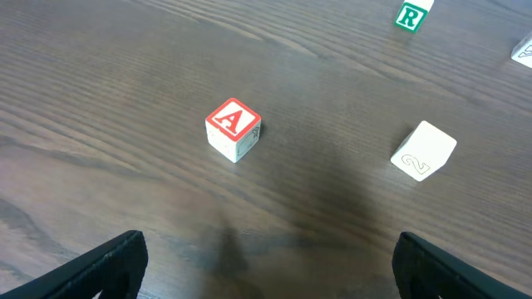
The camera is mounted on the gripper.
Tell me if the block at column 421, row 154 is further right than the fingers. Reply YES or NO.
YES
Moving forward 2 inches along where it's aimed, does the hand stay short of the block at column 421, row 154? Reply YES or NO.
YES
